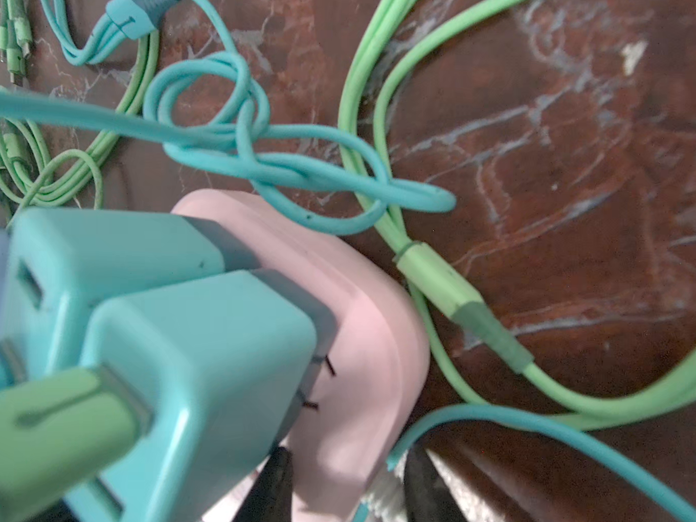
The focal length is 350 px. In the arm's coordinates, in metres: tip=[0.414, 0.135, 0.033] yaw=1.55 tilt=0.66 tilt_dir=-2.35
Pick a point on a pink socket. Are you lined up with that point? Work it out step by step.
Pink socket: pixel (361, 327)
Going straight down, the gripper lands at: (341, 462)
Error right in the image: about 0.009 m
Error up in the image: about 0.036 m
Image right, in the arm's axes = (cos(yaw), sin(yaw)) = (cos(1.55), sin(1.55)) = (0.021, 1.000)
Image up, in the arm's axes = (-sin(yaw), cos(yaw)) = (-1.000, 0.021)
Move = error right * image right + error up * image up = 0.009 * (0.021, 1.000) + 0.036 * (-1.000, 0.021) = (-0.036, 0.010) m
New position = tip + move = (0.414, 0.135) + (-0.036, 0.010) = (0.378, 0.145) m
Distance to move = sqrt((-0.036)^2 + 0.010^2) = 0.037 m
Lined up (within 0.02 m)? 0.037 >= 0.02, so no
